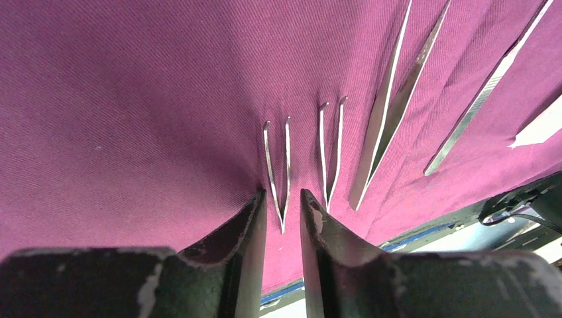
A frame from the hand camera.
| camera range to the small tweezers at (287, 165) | 13.2 cm |
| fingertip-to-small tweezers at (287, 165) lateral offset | right: 0.3 cm |
